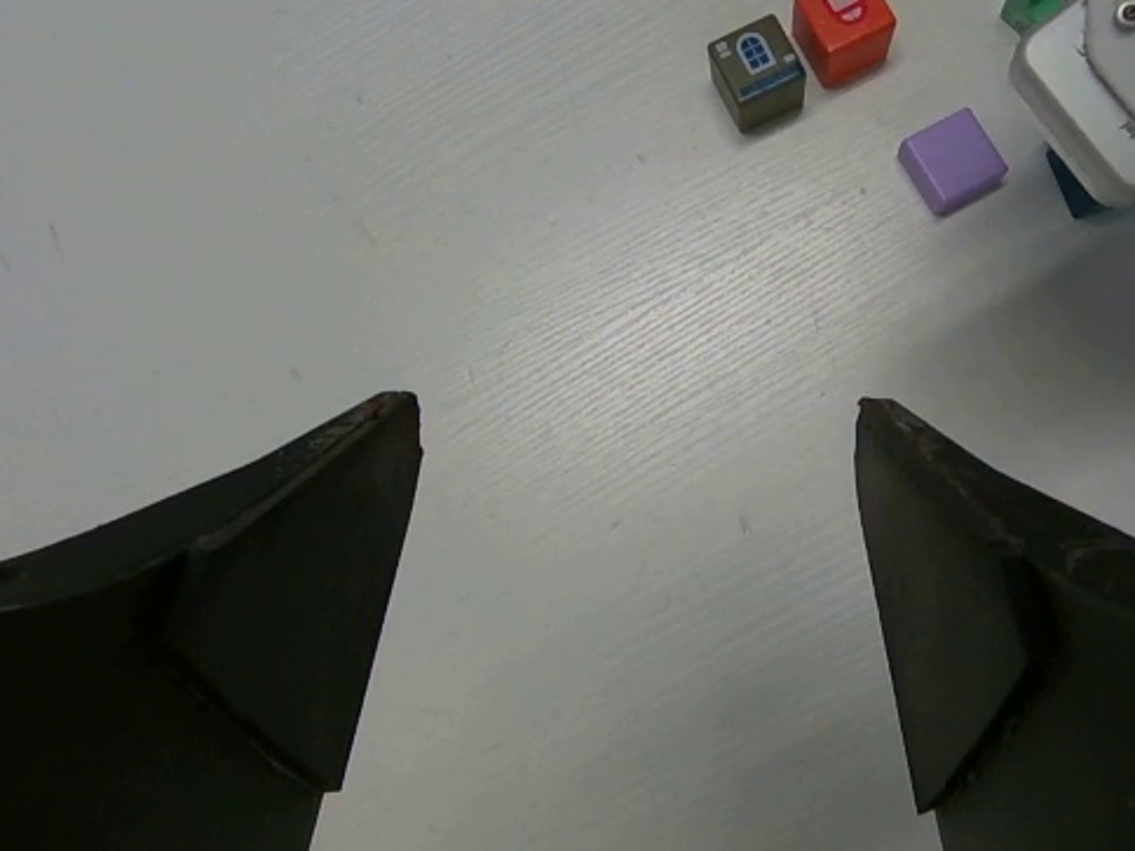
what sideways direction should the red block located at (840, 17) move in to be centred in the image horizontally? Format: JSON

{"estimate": "left"}

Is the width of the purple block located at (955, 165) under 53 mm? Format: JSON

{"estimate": true}

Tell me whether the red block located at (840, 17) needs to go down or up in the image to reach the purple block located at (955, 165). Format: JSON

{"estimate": "down"}

